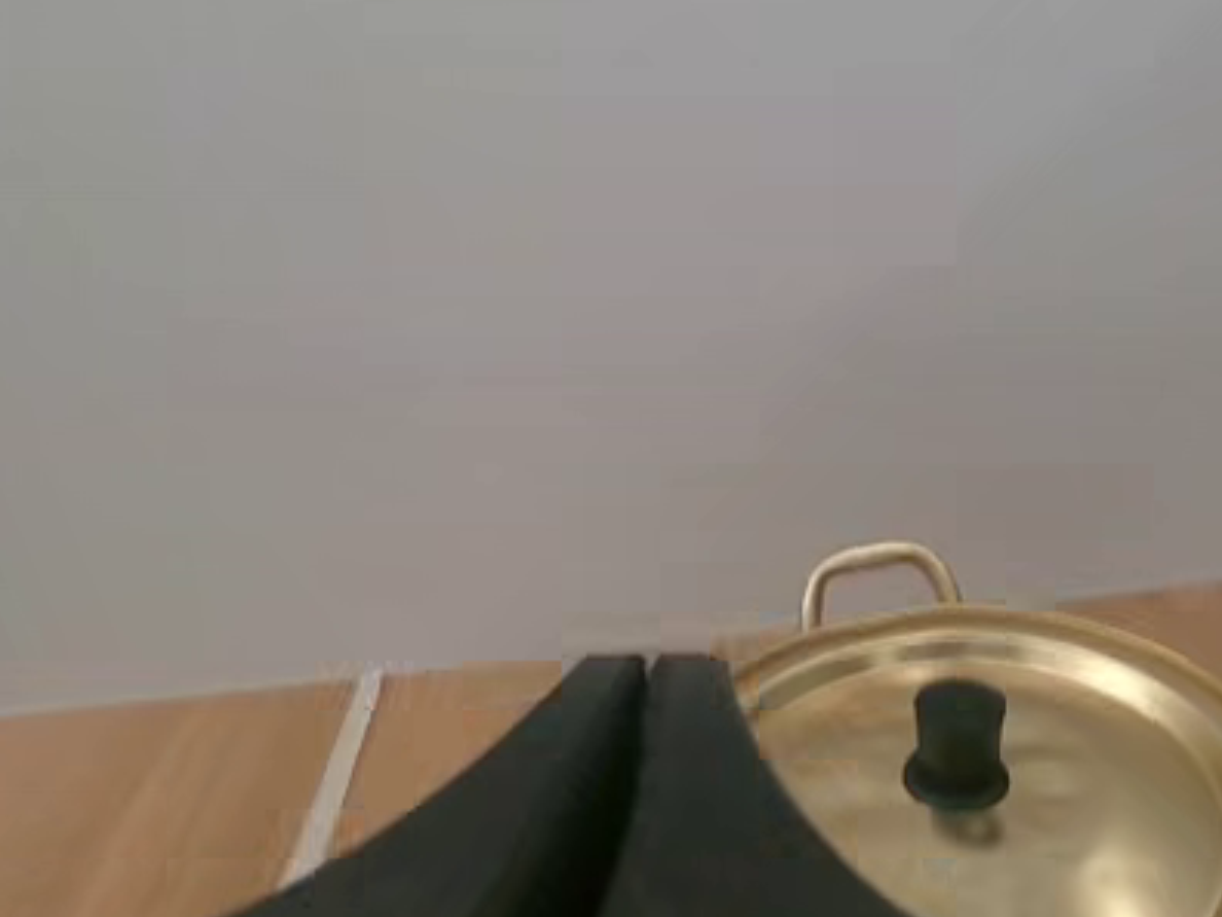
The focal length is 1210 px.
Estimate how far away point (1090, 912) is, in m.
0.27
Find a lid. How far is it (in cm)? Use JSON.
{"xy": [1044, 782], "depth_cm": 30.8}
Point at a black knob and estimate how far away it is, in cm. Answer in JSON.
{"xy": [955, 770], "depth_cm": 30.0}
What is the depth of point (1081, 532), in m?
0.52
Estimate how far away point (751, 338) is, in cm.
47.3
